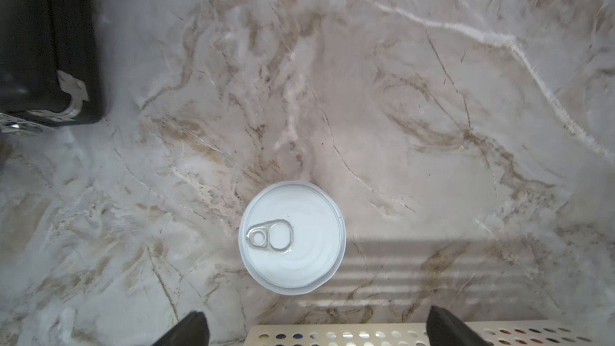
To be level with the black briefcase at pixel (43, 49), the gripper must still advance 12.1 cm.
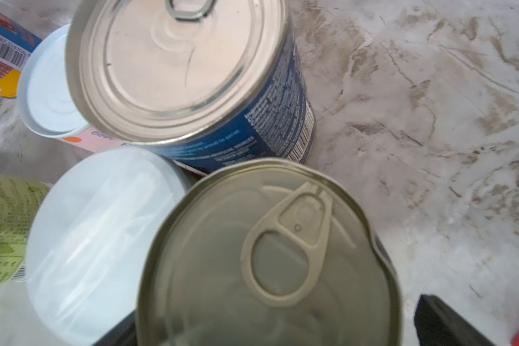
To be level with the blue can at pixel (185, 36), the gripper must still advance 4.3 cm.
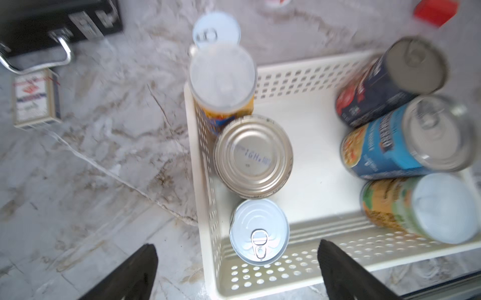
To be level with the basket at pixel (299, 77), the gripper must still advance 21.4 cm.
